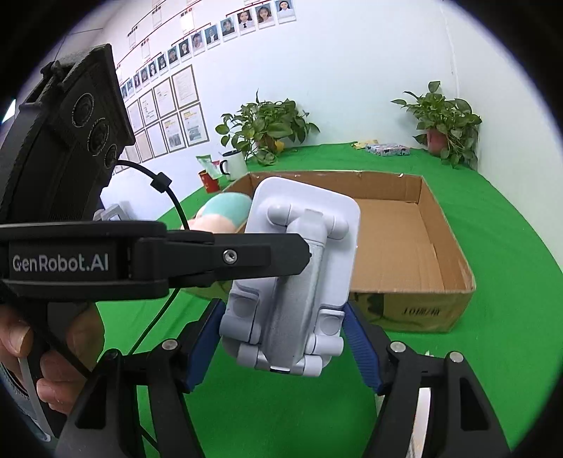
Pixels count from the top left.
(1) Camera distance of the spot at (352, 334), in cm?
Solution: 9.4
(2) Please determine how far apart the spot at (186, 169) and the spot at (301, 297) are. I need it in cm.
Solution: 185.2
(3) At what distance from the camera does the spot at (301, 297) appear, in cm?
Solution: 9.6
(4) Find out if the spot at (186, 169) is farther than 280 cm from the camera
Yes or no?
Solution: No
